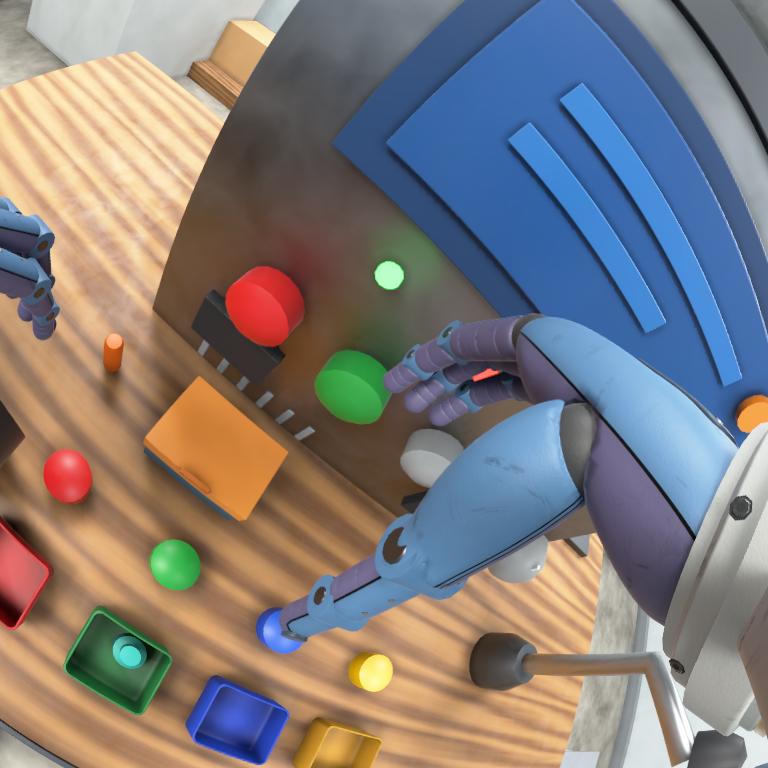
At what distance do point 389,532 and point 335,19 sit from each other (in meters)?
0.303

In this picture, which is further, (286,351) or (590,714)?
(590,714)

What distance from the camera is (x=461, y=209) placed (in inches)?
9.19

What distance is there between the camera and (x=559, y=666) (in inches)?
19.41

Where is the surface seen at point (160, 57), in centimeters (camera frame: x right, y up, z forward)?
(-133.2, 194.6, 150.0)

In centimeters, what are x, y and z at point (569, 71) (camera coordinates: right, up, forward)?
(10.0, 16.9, 14.9)

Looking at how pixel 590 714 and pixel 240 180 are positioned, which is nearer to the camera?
pixel 240 180

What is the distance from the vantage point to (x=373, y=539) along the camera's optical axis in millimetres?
584

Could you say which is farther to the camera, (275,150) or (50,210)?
(50,210)

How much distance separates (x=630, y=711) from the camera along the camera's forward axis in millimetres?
2224

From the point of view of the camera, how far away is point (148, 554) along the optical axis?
377mm

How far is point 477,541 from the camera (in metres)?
0.086

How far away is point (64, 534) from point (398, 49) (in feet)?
1.812

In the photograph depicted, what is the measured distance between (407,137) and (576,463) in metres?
0.219

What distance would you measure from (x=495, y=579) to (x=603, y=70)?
0.816 meters

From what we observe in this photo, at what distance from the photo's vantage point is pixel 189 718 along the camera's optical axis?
0.304 m

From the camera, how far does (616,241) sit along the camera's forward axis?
20.2 cm

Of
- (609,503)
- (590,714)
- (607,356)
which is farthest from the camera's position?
(590,714)

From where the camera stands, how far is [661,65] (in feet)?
0.412

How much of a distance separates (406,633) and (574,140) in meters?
0.659

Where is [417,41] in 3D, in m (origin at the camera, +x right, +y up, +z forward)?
(0.021, 0.219, 0.184)

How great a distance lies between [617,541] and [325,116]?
0.992 ft

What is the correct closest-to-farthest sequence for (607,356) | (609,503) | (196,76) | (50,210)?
(609,503) → (607,356) → (50,210) → (196,76)
